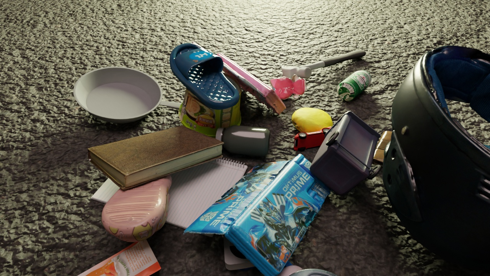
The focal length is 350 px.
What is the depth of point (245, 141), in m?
0.702
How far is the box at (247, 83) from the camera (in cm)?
85.3
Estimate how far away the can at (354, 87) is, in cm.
90.5
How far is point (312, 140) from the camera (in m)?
0.739
